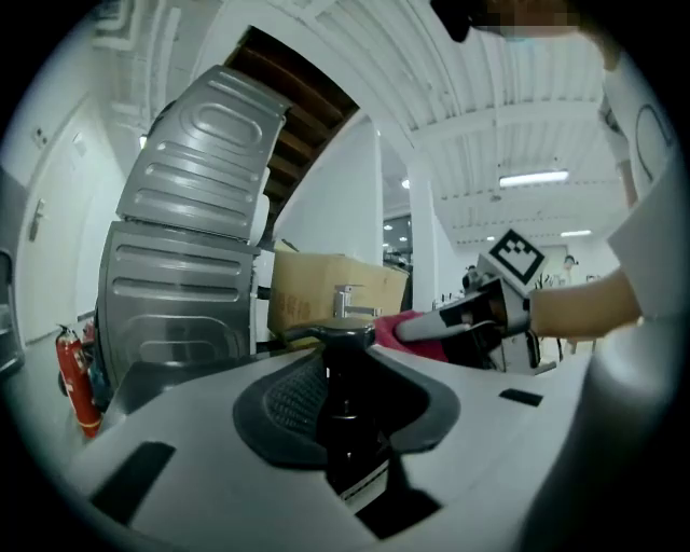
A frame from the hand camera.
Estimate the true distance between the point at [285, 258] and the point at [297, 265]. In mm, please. 114 mm.
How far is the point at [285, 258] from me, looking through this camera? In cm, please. 74.1 cm.
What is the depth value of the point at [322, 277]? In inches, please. 22.6 in.
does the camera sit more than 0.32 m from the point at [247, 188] Yep.
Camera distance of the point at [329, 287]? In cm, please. 55.8 cm.
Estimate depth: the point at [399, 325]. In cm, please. 17.8 cm.
